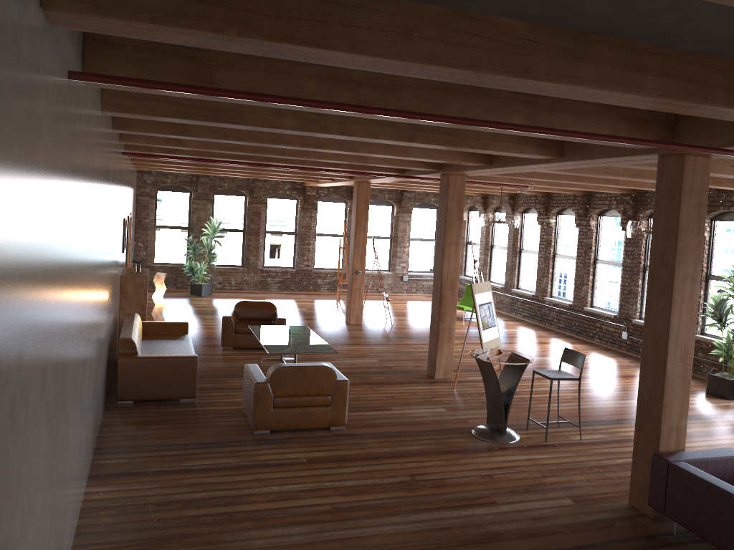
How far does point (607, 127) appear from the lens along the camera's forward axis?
495cm

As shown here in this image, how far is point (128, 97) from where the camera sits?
17.1 ft

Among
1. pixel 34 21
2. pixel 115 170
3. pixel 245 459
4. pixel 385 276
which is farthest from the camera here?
pixel 385 276

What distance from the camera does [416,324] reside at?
46.9 feet

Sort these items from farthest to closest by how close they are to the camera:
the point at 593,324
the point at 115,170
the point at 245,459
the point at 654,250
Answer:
the point at 593,324 > the point at 115,170 > the point at 245,459 > the point at 654,250

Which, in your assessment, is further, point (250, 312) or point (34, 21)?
point (250, 312)

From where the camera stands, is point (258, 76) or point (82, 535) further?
point (82, 535)

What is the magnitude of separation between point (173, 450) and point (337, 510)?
1.94 metres

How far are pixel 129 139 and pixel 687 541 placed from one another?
285 inches

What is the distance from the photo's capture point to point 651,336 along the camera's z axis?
546 cm

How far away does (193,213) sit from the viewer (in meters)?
17.2

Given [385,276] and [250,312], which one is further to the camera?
[385,276]

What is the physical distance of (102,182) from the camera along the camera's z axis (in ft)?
18.6

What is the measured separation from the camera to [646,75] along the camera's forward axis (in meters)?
3.26

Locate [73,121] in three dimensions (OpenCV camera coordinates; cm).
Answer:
(-161, -68, 348)

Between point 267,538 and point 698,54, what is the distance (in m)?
4.23

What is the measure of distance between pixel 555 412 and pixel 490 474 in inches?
98.4

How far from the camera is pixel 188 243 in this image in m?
16.4

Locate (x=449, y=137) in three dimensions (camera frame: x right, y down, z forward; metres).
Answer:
(0.79, -1.05, 6.13)

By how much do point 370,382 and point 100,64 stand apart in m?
6.37

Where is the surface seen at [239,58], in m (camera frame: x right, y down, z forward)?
(-0.81, -1.19, 4.03)

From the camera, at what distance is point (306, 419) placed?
6.93 meters

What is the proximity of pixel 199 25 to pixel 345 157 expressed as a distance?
6.33 m
